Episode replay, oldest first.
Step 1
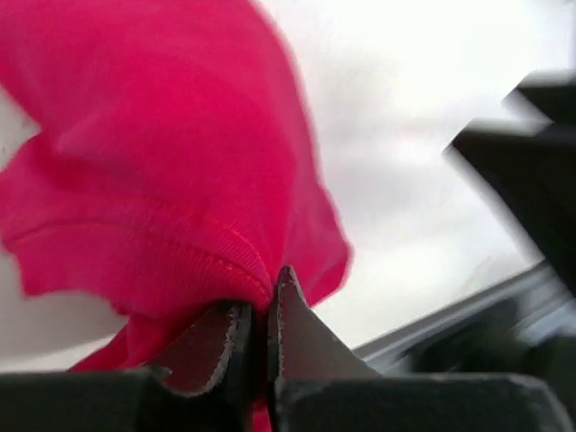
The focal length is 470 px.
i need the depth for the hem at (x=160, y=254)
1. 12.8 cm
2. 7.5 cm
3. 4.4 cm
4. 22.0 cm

1

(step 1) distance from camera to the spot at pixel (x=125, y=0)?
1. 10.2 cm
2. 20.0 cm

2

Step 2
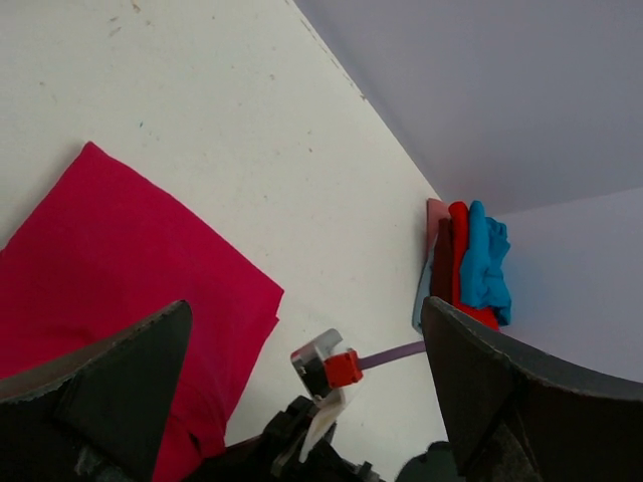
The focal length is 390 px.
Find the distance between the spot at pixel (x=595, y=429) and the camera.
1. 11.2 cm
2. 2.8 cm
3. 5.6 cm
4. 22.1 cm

3

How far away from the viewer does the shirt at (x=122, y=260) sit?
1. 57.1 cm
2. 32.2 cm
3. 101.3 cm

2

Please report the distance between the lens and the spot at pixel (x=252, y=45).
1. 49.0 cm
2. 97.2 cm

1

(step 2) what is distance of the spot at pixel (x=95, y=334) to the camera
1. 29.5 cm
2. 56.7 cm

1

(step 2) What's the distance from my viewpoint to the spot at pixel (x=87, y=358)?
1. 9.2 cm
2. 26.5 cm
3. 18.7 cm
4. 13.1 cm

1

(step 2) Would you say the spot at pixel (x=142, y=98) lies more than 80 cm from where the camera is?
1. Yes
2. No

2

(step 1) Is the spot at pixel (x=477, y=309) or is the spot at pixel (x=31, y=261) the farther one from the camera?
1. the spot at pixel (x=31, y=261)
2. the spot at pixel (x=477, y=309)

2

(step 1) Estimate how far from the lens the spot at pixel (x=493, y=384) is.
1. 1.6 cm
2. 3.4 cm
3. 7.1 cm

2

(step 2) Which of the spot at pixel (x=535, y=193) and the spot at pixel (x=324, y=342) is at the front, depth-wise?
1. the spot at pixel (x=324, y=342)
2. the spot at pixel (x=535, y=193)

1

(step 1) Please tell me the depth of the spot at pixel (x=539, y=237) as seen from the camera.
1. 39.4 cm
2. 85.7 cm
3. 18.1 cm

3

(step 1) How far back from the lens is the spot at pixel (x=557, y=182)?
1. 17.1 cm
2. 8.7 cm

1

